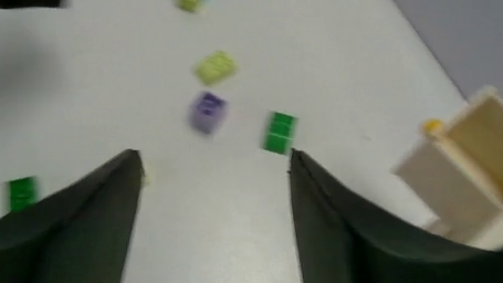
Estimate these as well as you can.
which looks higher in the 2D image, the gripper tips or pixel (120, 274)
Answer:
The gripper tips
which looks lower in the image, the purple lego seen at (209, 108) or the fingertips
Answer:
The fingertips
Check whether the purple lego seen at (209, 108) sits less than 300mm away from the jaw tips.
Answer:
No
